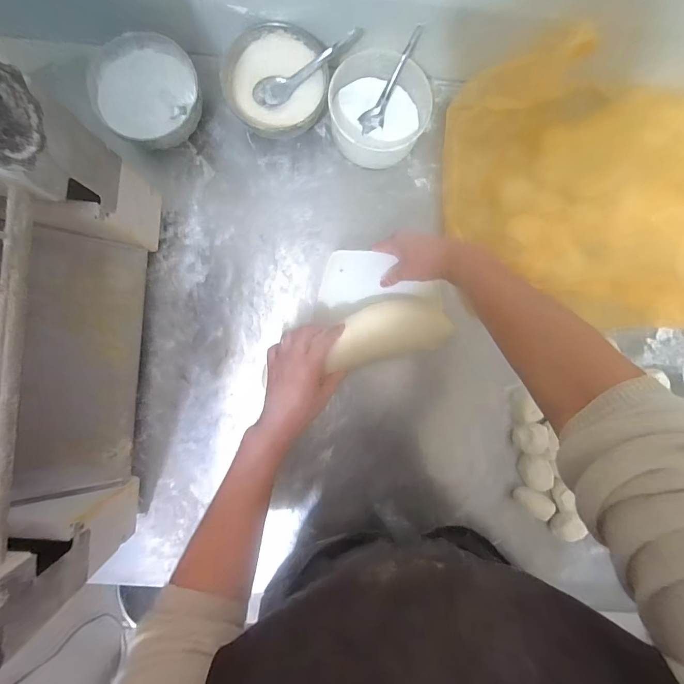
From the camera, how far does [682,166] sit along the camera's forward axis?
51.7 cm

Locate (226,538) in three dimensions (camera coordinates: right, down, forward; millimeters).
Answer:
(-114, 194, 355)

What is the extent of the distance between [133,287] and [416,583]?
465 mm

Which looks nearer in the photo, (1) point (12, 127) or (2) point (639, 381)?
(1) point (12, 127)

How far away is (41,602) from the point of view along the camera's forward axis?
1.100ft

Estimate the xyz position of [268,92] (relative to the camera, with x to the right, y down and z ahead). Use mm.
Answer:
(-101, -342, 495)

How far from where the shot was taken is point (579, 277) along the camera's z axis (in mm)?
545

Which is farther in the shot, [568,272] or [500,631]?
[568,272]

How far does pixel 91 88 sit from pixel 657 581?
2.432ft

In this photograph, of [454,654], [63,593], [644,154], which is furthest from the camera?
[644,154]

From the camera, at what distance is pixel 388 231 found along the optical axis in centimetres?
54.0

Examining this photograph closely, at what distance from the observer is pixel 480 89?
504 mm

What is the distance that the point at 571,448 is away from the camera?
0.894ft

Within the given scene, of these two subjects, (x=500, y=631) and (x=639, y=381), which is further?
(x=639, y=381)

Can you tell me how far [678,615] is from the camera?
0.614ft

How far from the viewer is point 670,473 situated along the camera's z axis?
0.702ft

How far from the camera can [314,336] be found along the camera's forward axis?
466mm

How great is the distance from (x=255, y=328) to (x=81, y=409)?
23.3 centimetres

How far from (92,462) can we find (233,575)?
0.750 ft

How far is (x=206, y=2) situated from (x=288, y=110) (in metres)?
0.148

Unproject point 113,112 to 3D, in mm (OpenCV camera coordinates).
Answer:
(-300, -301, 474)

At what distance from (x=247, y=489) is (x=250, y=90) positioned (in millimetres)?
510

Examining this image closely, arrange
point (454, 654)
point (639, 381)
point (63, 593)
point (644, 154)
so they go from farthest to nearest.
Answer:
point (644, 154) → point (63, 593) → point (639, 381) → point (454, 654)
